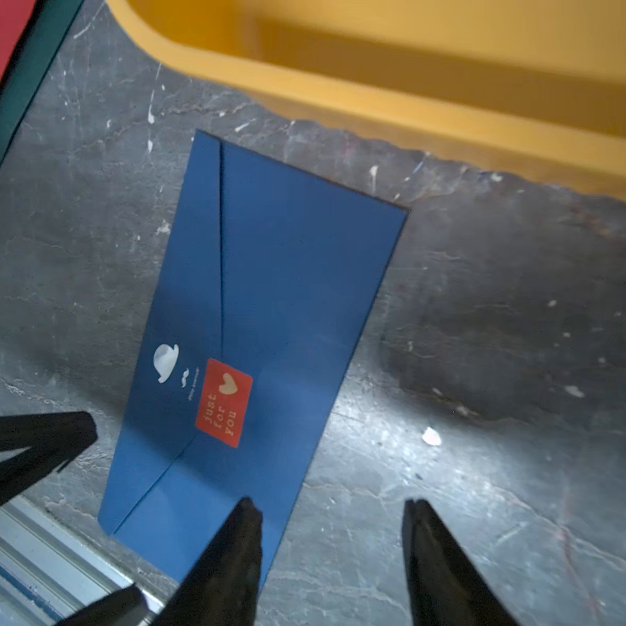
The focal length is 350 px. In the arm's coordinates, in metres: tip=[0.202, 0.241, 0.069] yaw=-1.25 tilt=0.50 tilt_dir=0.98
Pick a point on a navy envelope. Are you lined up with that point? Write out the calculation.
Navy envelope: pixel (280, 246)
Going straight down, the gripper lands at: (383, 427)
Gap right in the picture ~ -0.048 m
Gap up in the picture ~ 0.074 m
Picture right, in the arm's axes = (cos(yaw), sin(yaw)) = (cos(-1.25), sin(-1.25)) = (0.315, -0.949)
Picture up, in the arm's axes = (-sin(yaw), cos(yaw)) = (0.949, 0.315)
Move = gap right * picture right + gap up * picture up = -0.048 * (0.315, -0.949) + 0.074 * (0.949, 0.315) = (0.055, 0.069) m
Target = tip + move = (0.202, 0.241) + (0.055, 0.069) = (0.257, 0.310) m
Length of the move = sqrt(0.055**2 + 0.069**2) = 0.088 m
Lined up (within 0.02 m)? 0.088 >= 0.02, so no
